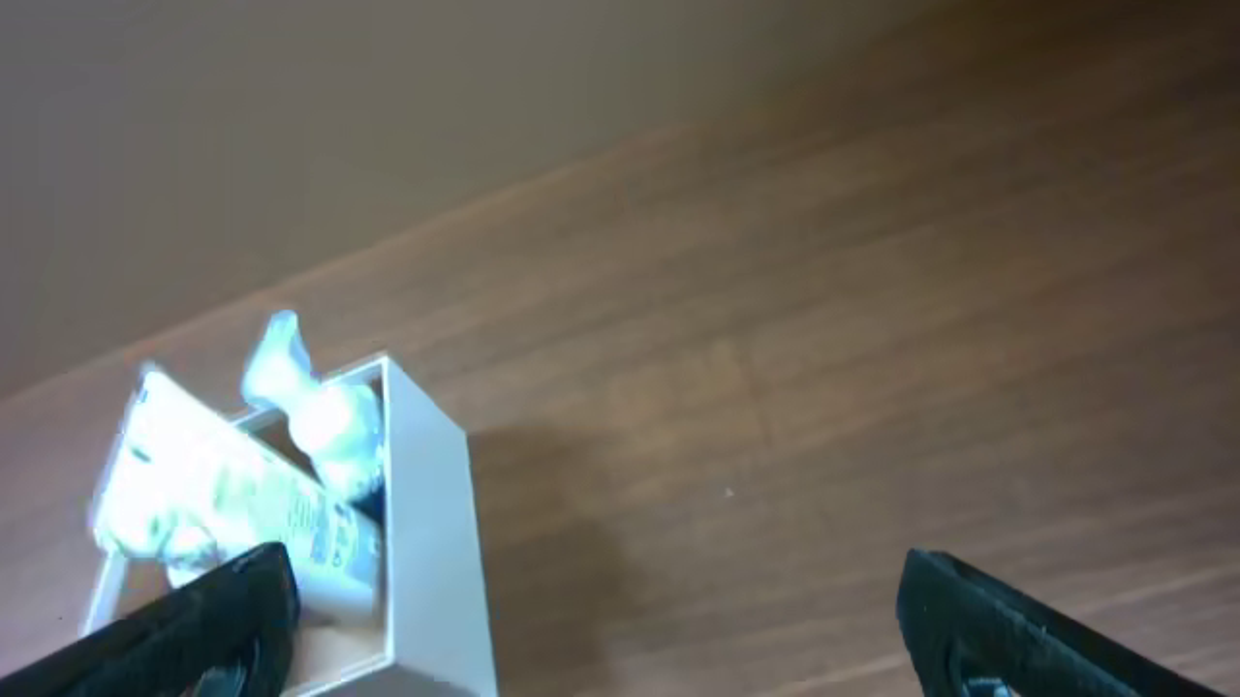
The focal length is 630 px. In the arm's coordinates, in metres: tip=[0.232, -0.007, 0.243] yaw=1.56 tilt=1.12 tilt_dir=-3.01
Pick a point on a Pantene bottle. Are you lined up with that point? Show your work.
Pantene bottle: pixel (204, 496)
Spot straight below the gripper: below the image
Gap right in the image ≈ -0.198 m
Gap up in the image ≈ 0.076 m
Image right, in the arm's axes = (cos(yaw), sin(yaw)) = (cos(1.56), sin(1.56)) = (0.011, 1.000)
Image up, in the arm's axes = (-sin(yaw), cos(yaw)) = (-1.000, 0.011)
Move = gap right · image right + gap up · image up = -0.198 · (0.011, 1.000) + 0.076 · (-1.000, 0.011) = (-0.078, -0.197) m
New position = tip + move = (0.232, -0.007) + (-0.078, -0.197) = (0.154, -0.204) m
Length of the move = √((-0.078)² + (-0.197)²) = 0.212 m
Lined up (within 0.02 m)? 0.212 ≥ 0.02, so no
